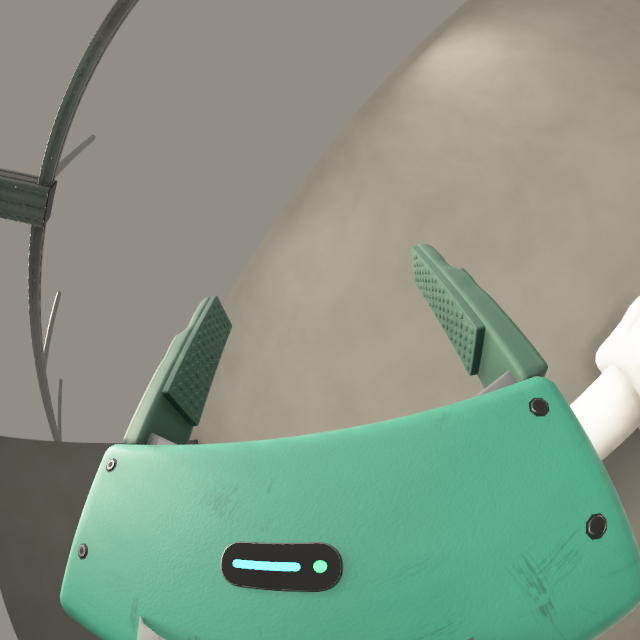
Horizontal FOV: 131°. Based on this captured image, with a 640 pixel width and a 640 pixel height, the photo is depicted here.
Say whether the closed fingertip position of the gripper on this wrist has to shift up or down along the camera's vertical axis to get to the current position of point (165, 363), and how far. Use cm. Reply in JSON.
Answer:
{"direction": "down", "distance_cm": 3.5}

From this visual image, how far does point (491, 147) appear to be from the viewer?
15.63 inches

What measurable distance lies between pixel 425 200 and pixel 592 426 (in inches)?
18.71

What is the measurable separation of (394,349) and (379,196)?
335mm

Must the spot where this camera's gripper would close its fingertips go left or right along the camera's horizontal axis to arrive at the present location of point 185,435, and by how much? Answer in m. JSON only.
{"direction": "left", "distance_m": 0.050}

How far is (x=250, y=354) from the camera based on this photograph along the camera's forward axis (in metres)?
0.825

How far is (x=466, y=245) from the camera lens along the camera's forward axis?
16.94 inches

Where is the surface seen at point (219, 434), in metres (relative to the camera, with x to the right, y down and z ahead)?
(-0.362, 0.413, 0.912)

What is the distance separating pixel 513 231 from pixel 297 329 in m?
0.523

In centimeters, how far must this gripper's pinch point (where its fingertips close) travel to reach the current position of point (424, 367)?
37.8

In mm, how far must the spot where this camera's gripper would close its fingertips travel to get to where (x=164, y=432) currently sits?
99

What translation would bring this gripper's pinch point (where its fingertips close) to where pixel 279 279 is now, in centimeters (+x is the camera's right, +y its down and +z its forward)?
(-11.1, -9.7, 62.9)

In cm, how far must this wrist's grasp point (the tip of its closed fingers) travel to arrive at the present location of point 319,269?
53.5

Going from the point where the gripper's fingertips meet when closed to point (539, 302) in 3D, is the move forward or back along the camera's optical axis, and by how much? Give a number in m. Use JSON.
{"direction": "forward", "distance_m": 0.191}

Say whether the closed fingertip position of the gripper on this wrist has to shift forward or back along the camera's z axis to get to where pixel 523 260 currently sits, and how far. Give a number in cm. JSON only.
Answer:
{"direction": "forward", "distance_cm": 21.3}

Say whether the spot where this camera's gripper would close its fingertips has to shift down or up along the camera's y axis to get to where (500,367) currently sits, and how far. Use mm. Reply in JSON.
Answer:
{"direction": "down", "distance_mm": 30}

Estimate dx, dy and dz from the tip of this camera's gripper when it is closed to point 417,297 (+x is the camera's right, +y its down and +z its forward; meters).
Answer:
(0.179, -0.024, 0.342)

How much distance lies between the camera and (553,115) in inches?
11.73

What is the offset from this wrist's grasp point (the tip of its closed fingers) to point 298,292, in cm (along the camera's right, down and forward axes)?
(-5.2, -5.3, 56.6)

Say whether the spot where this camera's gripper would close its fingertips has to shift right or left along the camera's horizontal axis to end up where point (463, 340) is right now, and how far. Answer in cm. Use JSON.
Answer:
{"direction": "right", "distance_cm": 5.2}
